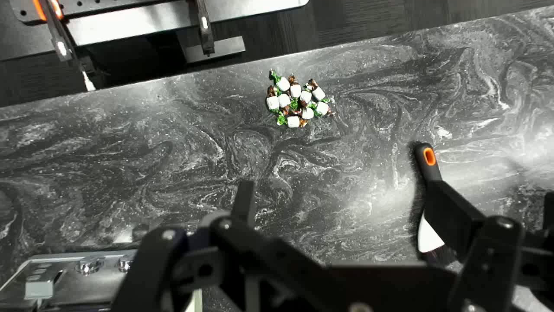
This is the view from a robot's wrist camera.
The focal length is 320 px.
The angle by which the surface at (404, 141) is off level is 0°.
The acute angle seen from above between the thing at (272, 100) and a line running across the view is 87°.
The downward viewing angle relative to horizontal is 73°.
